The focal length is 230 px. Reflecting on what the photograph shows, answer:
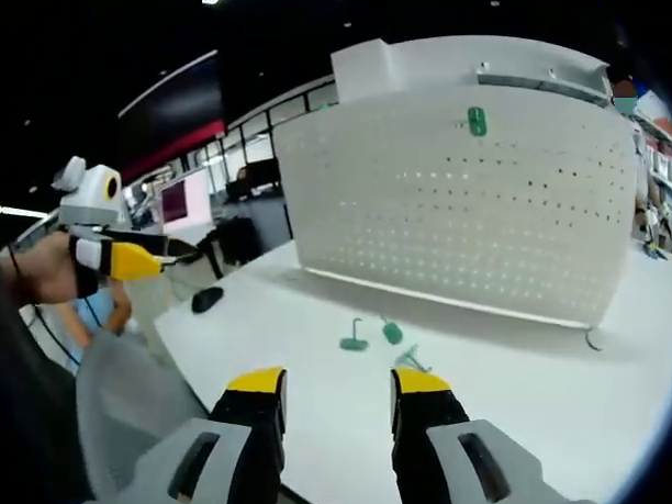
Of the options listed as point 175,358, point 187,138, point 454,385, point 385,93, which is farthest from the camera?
point 187,138

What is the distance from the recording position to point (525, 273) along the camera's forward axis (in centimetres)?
28.0

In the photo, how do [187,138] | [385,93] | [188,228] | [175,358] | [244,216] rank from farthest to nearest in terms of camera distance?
1. [244,216]
2. [188,228]
3. [187,138]
4. [175,358]
5. [385,93]

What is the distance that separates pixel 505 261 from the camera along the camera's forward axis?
0.978 ft

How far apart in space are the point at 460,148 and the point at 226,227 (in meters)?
2.81

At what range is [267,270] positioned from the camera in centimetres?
63.5

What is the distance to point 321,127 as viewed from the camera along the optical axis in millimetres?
401

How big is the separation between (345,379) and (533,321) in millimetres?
336

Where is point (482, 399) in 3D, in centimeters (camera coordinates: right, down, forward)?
(17.9, 17.8, 20.0)

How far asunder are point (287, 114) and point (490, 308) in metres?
4.66

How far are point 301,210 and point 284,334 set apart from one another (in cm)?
27.5

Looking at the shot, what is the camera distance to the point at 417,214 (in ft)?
1.20

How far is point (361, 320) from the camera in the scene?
1.281 feet

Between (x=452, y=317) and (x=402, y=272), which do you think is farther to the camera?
(x=402, y=272)

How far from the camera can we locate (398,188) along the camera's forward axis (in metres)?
0.37

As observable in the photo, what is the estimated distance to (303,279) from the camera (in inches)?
22.04

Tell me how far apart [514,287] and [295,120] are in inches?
20.37

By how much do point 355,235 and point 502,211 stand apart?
0.28 metres

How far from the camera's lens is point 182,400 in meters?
0.25

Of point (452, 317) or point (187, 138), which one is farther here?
point (187, 138)

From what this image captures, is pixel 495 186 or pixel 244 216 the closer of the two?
pixel 495 186

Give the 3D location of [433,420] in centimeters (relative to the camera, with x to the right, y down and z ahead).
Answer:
(3.2, 5.4, 5.6)

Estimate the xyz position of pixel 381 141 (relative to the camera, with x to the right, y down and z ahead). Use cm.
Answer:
(7.4, -18.3, 34.7)
